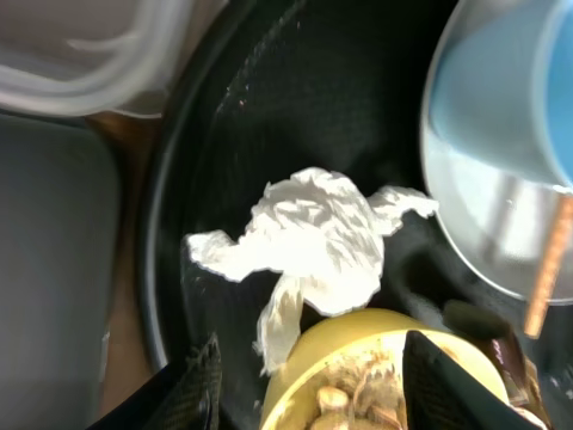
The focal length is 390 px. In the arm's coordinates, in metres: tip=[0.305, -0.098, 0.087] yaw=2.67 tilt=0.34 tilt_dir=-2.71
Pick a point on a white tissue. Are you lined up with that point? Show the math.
White tissue: at (318, 227)
Spot straight below the gripper: (279, 273)
Error right in the picture ≈ 0.015 m
Error up in the picture ≈ 0.019 m
Picture right, in the arm's axes = (cos(yaw), sin(yaw)) = (cos(2.67), sin(2.67)) = (-0.891, 0.454)
Picture up, in the arm's axes = (-sin(yaw), cos(yaw)) = (-0.454, -0.891)
Move = error right * picture right + error up * picture up = 0.015 * (-0.891, 0.454) + 0.019 * (-0.454, -0.891) = (-0.022, -0.010) m
Target = tip + move = (0.305, -0.098) + (-0.022, -0.010) = (0.283, -0.108) m
Length of the move = sqrt((-0.022)^2 + (-0.010)^2) = 0.024 m
Lined up (within 0.02 m)? 0.024 >= 0.02, so no
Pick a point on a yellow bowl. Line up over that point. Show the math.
Yellow bowl: at (368, 326)
Spot straight below the gripper: (279, 273)
Error right in the picture ≈ 0.037 m
Error up in the picture ≈ -0.025 m
Picture right, in the arm's axes = (cos(yaw), sin(yaw)) = (cos(2.67), sin(2.67)) = (-0.891, 0.454)
Picture up, in the arm's axes = (-sin(yaw), cos(yaw)) = (-0.454, -0.891)
Move = error right * picture right + error up * picture up = 0.037 * (-0.891, 0.454) + (-0.025) * (-0.454, -0.891) = (-0.022, 0.039) m
Target = tip + move = (0.305, -0.098) + (-0.022, 0.039) = (0.283, -0.059) m
Length of the move = sqrt((-0.022)^2 + 0.039^2) = 0.045 m
Lined up before moving (within 0.02 m)? 0.045 >= 0.02, so no
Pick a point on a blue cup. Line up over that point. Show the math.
Blue cup: at (565, 96)
Spot straight below the gripper: (279, 273)
Error right in the picture ≈ 0.105 m
Error up in the picture ≈ 0.069 m
Picture right, in the arm's axes = (cos(yaw), sin(yaw)) = (cos(2.67), sin(2.67)) = (-0.891, 0.454)
Picture up, in the arm's axes = (-sin(yaw), cos(yaw)) = (-0.454, -0.891)
Move = error right * picture right + error up * picture up = 0.105 * (-0.891, 0.454) + 0.069 * (-0.454, -0.891) = (-0.125, -0.014) m
Target = tip + move = (0.305, -0.098) + (-0.125, -0.014) = (0.180, -0.112) m
Length of the move = sqrt((-0.125)^2 + (-0.014)^2) = 0.126 m
Lined up before moving (within 0.02 m)? 0.126 >= 0.02, so no
